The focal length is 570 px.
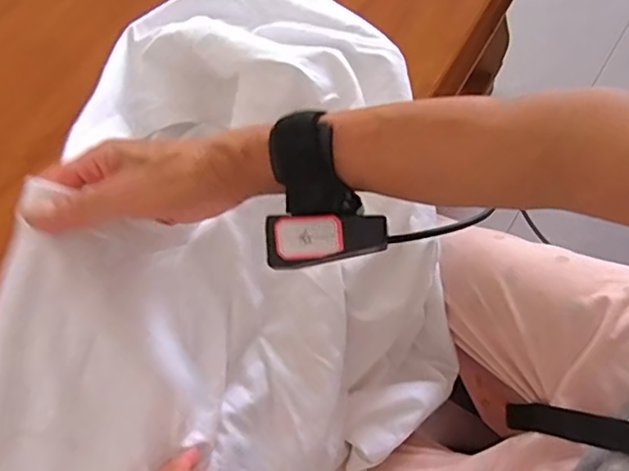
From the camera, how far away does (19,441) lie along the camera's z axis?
1.413 feet

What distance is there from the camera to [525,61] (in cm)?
118.6

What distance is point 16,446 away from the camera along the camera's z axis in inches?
16.96

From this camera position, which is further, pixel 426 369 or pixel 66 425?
pixel 426 369

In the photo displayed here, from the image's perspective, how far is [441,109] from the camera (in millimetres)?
275

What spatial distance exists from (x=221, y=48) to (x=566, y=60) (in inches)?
37.24

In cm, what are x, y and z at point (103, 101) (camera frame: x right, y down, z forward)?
(-16.7, -11.1, 49.0)

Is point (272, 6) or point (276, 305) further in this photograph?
point (272, 6)

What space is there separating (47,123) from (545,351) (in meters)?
0.521

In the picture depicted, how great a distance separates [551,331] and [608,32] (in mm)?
871

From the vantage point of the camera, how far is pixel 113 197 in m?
0.332

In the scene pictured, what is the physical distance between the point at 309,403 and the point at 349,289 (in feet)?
0.297

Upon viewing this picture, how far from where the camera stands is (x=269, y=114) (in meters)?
0.463

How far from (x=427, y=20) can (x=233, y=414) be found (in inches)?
15.54

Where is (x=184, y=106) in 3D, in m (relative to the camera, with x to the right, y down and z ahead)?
(-0.110, -0.114, 0.513)

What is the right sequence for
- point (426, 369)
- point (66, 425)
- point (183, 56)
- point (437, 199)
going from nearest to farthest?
point (437, 199) < point (66, 425) < point (183, 56) < point (426, 369)

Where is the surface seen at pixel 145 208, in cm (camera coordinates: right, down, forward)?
(-9.1, -1.6, 33.7)

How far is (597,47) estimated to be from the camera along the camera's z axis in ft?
3.570

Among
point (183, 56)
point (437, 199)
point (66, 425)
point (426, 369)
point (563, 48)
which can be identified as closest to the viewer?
point (437, 199)

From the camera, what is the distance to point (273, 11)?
0.517 metres

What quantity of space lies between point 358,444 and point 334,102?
0.292 m

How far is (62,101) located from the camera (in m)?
0.614

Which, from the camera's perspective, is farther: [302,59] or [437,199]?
[302,59]
